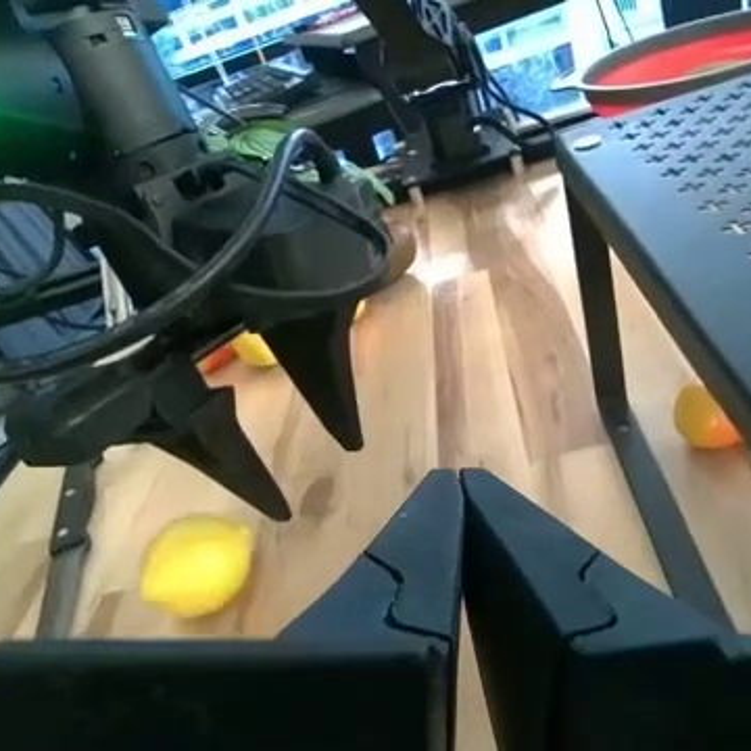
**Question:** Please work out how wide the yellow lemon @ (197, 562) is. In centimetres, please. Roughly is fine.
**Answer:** 5 cm.

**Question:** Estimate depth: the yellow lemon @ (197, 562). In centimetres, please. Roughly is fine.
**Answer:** 30 cm.

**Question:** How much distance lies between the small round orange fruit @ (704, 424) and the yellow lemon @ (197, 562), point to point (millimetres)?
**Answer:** 231 mm.

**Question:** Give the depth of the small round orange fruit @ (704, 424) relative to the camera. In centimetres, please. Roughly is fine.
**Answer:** 29 cm.

